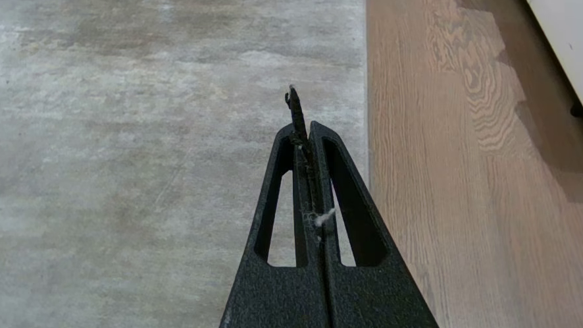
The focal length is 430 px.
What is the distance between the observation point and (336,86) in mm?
1185

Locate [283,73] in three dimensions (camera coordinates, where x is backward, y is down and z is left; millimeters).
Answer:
(-1228, -261, 23)

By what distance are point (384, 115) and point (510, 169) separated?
0.316m

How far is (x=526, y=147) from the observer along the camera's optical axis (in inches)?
40.89

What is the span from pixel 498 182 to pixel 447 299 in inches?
12.66

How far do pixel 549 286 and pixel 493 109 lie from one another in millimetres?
491

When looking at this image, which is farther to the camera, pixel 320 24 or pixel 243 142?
pixel 320 24

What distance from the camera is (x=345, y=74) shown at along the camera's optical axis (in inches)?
48.21

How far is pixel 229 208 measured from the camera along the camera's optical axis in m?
0.920

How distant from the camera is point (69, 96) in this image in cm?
117.0

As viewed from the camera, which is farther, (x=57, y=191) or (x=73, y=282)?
(x=57, y=191)

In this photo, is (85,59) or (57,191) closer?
(57,191)

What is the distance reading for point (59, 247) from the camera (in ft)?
2.831

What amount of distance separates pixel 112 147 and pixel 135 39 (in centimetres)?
48.1

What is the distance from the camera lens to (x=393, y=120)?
110.2cm

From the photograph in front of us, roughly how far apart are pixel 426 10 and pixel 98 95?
1086 mm

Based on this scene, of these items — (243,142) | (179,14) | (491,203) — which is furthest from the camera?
(179,14)

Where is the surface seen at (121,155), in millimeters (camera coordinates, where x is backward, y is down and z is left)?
(-1026, -21, 418)

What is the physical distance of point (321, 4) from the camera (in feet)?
4.857

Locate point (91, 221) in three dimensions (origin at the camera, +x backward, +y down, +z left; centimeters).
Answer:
(-90.3, 12.5, 43.3)

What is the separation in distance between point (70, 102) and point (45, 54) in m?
0.286

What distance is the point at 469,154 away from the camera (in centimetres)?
102.4

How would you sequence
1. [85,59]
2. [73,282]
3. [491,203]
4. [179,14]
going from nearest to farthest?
1. [73,282]
2. [491,203]
3. [85,59]
4. [179,14]
